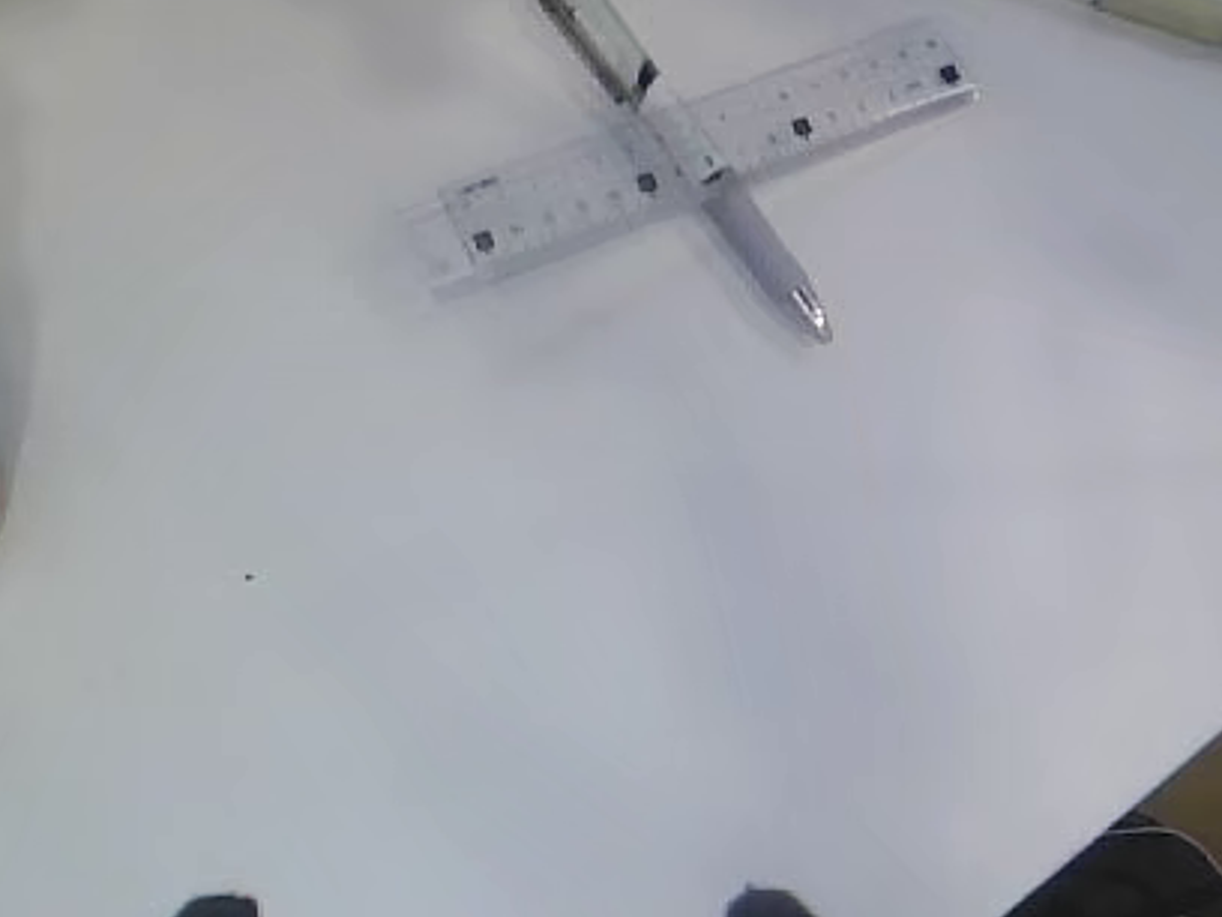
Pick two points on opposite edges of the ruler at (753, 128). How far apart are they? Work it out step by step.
Physical span ≈ 16.7 cm
Opposite edges: (416, 254), (955, 53)
Span in pixels = √((955 - 416)² + (254 - 53)²) = 575 px
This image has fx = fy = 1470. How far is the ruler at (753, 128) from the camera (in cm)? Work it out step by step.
Depth = focal length × physical span / span in pixels = 1470 × 16.7 / 575 = 42.7 cm
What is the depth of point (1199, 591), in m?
0.40
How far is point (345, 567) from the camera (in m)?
0.40
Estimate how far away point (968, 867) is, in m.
0.39
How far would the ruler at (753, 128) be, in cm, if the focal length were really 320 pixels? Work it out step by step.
Depth = focal length × physical span / span in pixels = 320 × 16.7 / 575 = 9.3 cm
